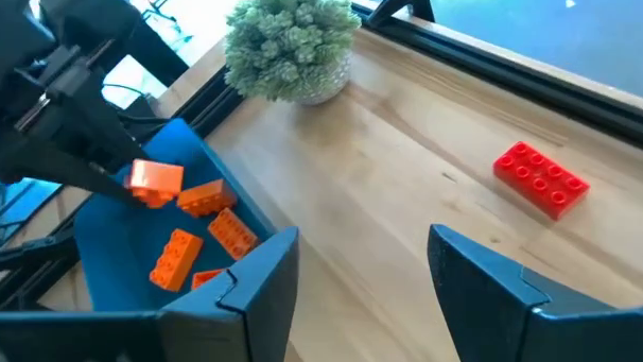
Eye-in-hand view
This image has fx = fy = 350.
1. So which is further, point 195,34 or the red block seen at 540,178?
point 195,34
2. How far back from point 411,251 is point 151,222 along the optical axis? In centimetres, please.
16.7
3. what is distance between point 640,207 and the red block seen at 540,178
In centimetres, please.
7.2
4. Which is more close to camera, point 31,133 or point 640,207?
point 31,133
5. Compute the norm of the vector from point 31,133 to point 394,299. In centimetres, please.
28.5
